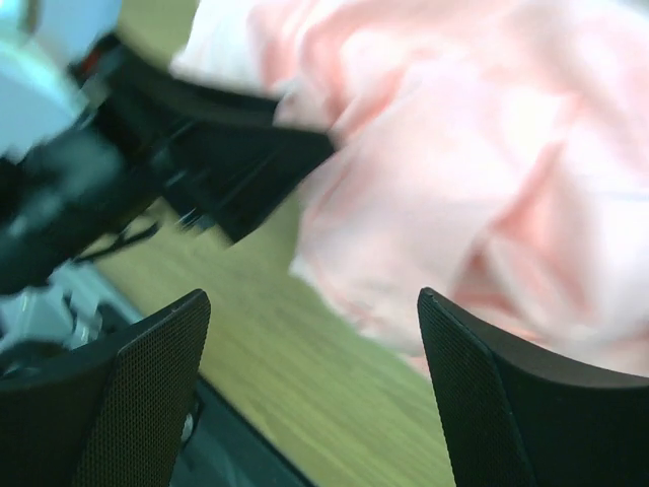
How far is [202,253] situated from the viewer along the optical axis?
39.6cm

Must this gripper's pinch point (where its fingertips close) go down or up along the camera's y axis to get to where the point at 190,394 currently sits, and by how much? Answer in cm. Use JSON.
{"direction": "down", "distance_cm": 3.0}

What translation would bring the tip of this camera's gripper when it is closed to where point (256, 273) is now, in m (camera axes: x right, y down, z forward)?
(-0.058, 0.005, 0.212)

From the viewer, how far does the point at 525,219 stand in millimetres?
213

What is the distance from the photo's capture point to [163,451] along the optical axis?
0.362 feet

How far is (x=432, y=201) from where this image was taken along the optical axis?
232mm

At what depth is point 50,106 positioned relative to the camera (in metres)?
0.503

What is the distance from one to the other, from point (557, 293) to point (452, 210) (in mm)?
68

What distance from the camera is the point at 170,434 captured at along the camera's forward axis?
0.376 feet

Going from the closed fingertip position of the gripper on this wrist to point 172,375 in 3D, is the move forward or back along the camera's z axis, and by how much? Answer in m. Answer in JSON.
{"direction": "back", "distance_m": 0.033}

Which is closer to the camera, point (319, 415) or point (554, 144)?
point (554, 144)

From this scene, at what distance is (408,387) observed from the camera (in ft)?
0.944

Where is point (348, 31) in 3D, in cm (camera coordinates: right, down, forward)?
(1.6, -16.5, 30.6)

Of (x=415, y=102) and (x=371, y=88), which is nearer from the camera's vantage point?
(x=415, y=102)

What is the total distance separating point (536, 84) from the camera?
242mm

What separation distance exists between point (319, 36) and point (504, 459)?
31.0 centimetres

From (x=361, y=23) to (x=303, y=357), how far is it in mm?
269

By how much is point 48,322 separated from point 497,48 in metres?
0.612

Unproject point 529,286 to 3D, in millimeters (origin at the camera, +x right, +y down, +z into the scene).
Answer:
(95, 19, 185)

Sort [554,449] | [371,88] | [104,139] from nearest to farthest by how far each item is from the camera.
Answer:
[554,449] < [104,139] < [371,88]

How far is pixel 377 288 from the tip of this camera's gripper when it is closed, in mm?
88

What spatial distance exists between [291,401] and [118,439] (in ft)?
0.888

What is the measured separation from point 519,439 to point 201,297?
0.364ft

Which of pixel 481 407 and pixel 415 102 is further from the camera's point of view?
pixel 415 102

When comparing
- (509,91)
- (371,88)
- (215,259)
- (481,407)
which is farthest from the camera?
(215,259)

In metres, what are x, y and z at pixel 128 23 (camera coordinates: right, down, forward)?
(-0.231, -0.258, 0.457)

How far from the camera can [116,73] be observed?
0.167 metres
